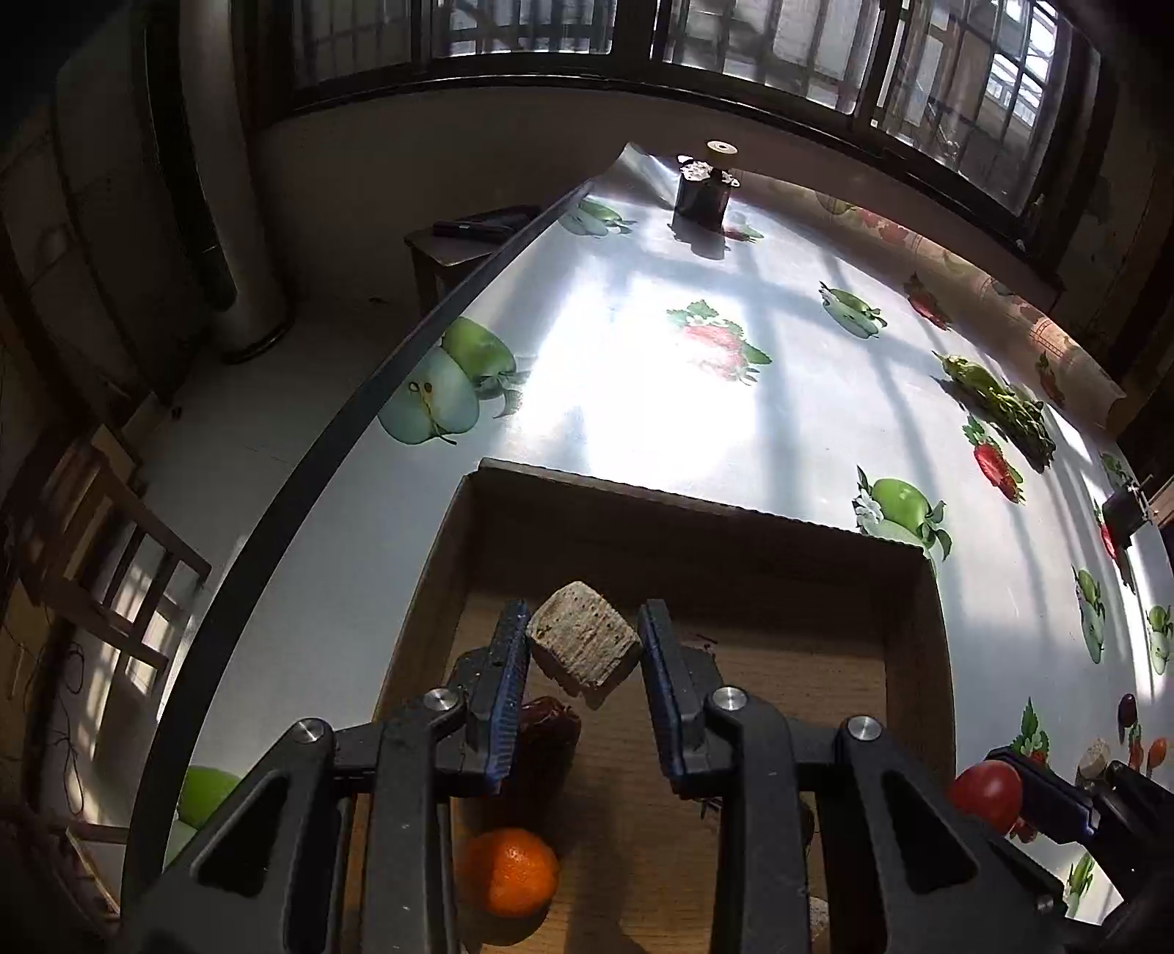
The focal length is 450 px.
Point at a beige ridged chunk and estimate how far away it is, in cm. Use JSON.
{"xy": [580, 641], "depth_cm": 10.0}
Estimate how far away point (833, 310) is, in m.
0.335
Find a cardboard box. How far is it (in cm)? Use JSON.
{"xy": [825, 621], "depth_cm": 17.3}
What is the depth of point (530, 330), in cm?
26.0
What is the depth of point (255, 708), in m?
0.117
